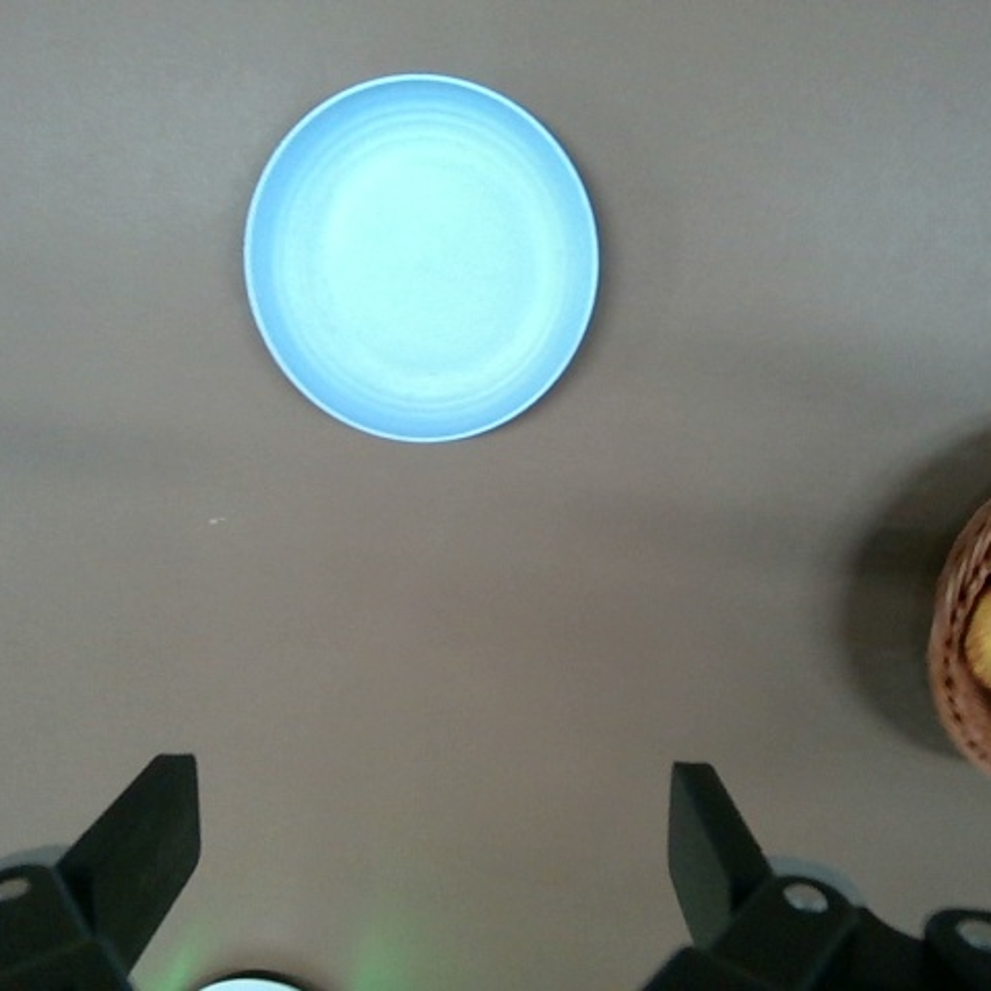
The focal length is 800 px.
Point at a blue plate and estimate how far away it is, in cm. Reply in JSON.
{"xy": [422, 238], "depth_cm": 46.3}
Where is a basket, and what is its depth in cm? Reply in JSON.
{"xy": [981, 727], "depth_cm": 48.6}
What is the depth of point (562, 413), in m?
0.496
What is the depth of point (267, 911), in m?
0.626
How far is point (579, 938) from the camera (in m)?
0.619
